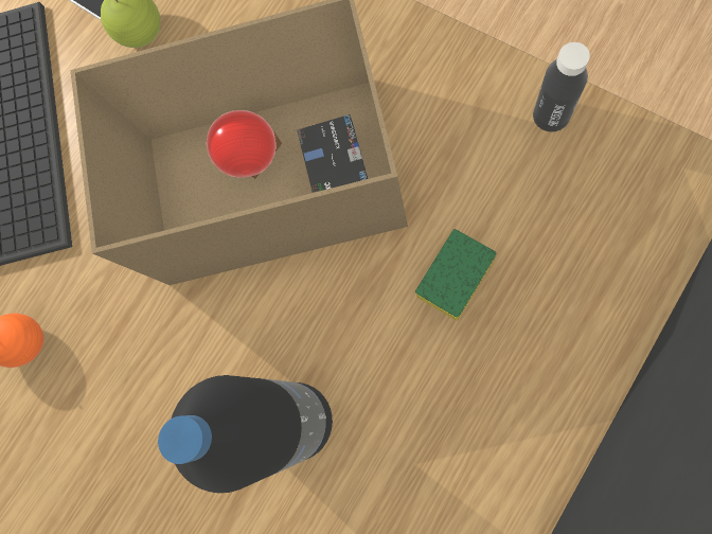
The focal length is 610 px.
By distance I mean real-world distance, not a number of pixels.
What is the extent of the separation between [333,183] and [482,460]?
354 mm

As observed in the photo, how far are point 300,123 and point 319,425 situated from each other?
37.6 centimetres

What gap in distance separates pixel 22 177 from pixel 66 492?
0.396 m

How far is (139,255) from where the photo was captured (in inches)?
24.60

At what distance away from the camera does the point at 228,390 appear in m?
0.459

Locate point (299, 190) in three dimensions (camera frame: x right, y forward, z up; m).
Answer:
(-0.070, 0.753, 0.094)

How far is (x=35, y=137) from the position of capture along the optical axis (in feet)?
2.640

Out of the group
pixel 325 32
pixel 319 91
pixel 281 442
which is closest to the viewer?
pixel 281 442

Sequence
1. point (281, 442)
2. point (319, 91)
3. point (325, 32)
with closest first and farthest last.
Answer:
point (281, 442)
point (325, 32)
point (319, 91)

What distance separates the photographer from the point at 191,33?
825 mm

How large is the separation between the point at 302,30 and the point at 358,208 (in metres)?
0.198

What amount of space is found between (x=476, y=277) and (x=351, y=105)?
0.896 ft

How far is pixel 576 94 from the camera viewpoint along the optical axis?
2.109ft

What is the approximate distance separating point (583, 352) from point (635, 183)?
207 mm

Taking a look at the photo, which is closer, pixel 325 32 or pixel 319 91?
pixel 325 32

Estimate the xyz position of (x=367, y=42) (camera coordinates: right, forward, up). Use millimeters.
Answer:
(14, 786, 289)

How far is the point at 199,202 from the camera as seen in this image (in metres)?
0.768

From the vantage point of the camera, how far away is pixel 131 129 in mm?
744

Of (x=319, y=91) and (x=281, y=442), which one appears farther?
(x=319, y=91)

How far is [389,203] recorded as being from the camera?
2.078ft

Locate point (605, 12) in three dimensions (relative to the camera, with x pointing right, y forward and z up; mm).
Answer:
(640, 1548, 653)

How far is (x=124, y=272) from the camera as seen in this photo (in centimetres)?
76.6
